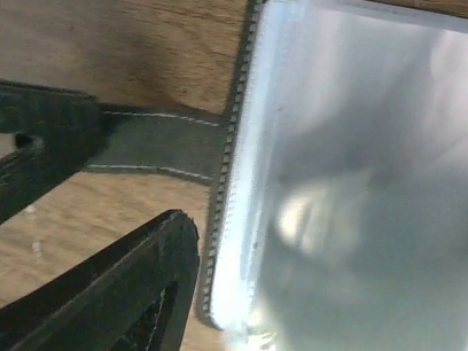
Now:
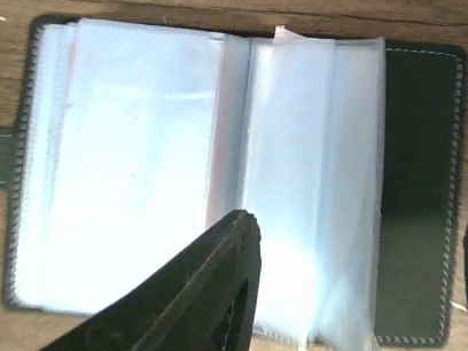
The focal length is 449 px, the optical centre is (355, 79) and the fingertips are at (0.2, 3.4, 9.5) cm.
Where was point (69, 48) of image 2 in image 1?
[293, 31]
